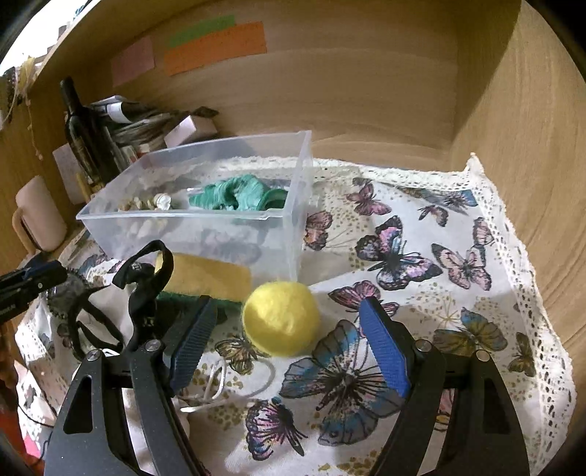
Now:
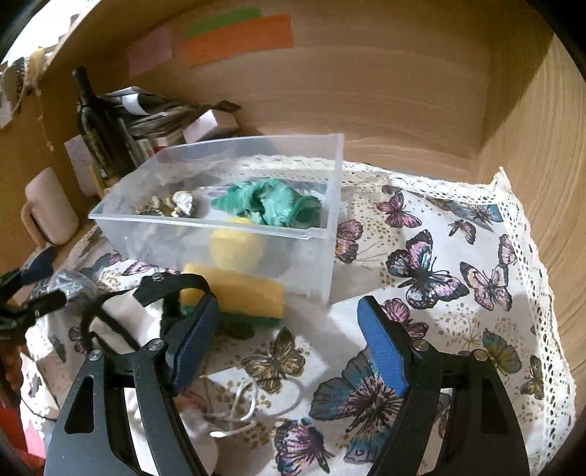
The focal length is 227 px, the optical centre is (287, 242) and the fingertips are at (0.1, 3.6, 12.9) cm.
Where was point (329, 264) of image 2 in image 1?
[294, 247]
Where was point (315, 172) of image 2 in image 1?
[289, 169]
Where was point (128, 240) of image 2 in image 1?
[113, 240]
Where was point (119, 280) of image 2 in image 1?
[105, 278]
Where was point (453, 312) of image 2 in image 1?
[426, 292]
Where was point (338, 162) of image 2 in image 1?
[306, 156]
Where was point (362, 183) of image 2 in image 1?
[333, 177]
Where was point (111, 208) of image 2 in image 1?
[98, 212]
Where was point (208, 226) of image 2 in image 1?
[183, 215]
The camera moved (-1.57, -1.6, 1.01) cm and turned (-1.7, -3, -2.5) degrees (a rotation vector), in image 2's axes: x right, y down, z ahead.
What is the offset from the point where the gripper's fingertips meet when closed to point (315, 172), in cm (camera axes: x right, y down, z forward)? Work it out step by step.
Same point in image 1: (289, 169)
Lens distortion: too large to triangulate
Depth by eye ≈ 29.7 cm
Right of the camera ≈ 3.9 cm
Down from the camera ≈ -9.6 cm
From the fingertips = (right, down, depth) − fingertips = (3.9, -9.6, 29.7) − (0.1, 3.6, 12.9) = (3.8, -13.2, 16.8) cm
If I closed now, would that point be between the fingertips? no
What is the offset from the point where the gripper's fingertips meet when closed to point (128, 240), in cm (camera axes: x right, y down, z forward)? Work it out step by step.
Same point in image 1: (113, 240)
Lens distortion: too large to triangulate
Depth by eye ≈ 18.8 cm
Right of the camera ≈ -16.2 cm
Down from the camera ≈ -0.2 cm
From the fingertips = (right, down, depth) − fingertips = (-16.2, -0.2, 18.8) − (0.1, 3.6, 12.9) = (-16.3, -3.8, 5.9) cm
If I closed now, would that point be between the fingertips? no
